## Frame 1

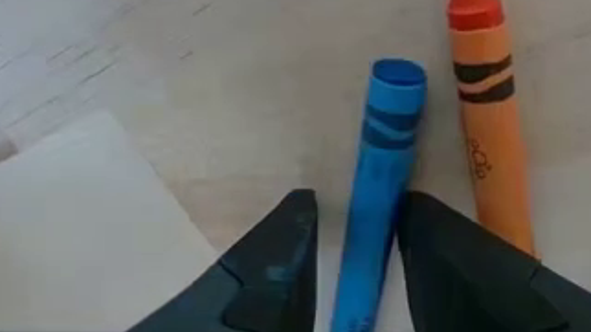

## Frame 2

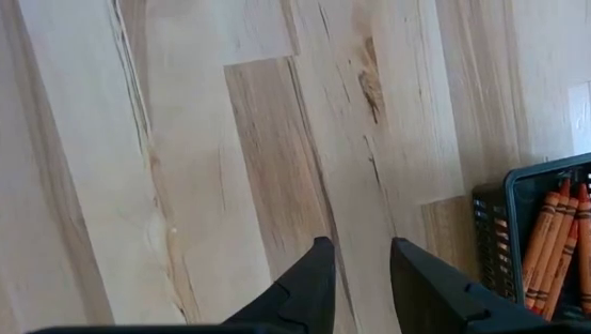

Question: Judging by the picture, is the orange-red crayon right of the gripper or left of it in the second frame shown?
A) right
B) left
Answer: A

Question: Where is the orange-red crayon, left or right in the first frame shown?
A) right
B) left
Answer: A

